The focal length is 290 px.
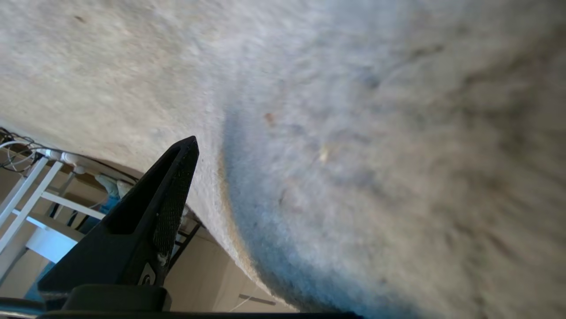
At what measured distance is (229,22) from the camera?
0.124 m

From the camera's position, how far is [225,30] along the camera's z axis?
129mm

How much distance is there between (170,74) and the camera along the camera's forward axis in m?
0.181

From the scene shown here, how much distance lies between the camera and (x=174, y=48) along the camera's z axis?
0.155 meters

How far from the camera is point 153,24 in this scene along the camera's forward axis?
0.471ft

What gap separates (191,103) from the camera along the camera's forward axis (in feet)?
0.676

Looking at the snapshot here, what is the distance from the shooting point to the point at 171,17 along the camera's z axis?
13.6 cm

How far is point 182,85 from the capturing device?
0.188 meters

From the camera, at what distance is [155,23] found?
0.467 ft
